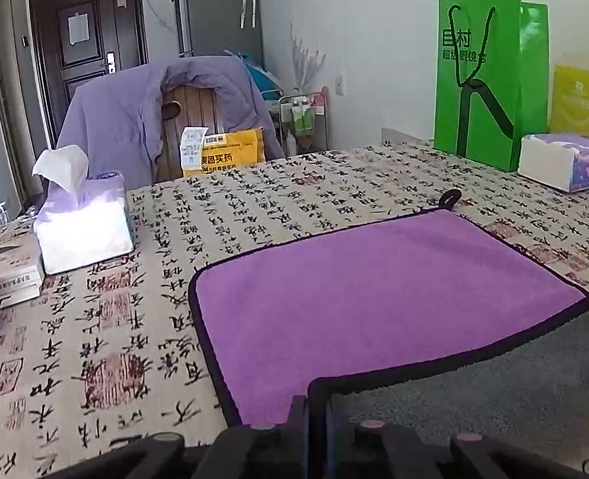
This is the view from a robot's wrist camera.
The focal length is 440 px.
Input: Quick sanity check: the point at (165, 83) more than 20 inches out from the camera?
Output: yes
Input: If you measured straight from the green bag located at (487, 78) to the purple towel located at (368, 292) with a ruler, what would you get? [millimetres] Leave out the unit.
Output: 468
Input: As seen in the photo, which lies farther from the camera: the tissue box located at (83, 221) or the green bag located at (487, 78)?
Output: green bag
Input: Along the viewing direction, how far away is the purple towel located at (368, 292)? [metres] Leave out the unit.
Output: 0.339
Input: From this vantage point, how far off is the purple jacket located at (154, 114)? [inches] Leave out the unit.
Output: 38.7
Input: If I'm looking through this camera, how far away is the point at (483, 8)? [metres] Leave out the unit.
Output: 0.577
